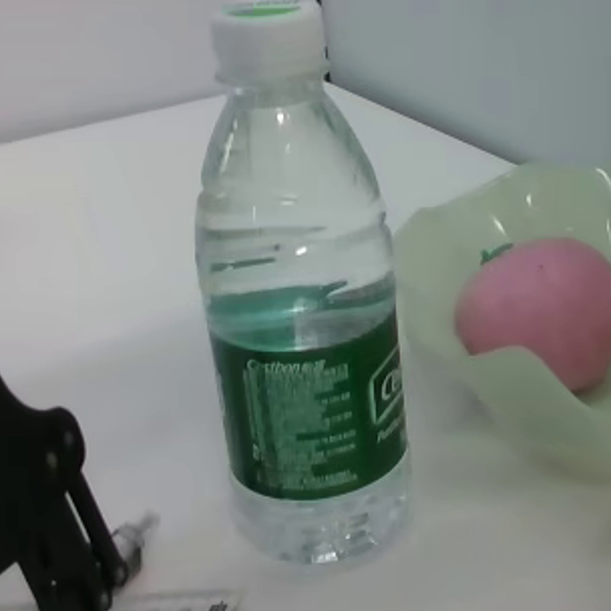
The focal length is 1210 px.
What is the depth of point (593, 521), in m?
0.408
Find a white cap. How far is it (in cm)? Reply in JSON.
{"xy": [270, 39], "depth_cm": 33.5}
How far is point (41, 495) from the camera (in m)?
0.287
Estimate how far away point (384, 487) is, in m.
0.391
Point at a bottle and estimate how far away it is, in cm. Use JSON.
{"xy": [292, 230], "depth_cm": 35.2}
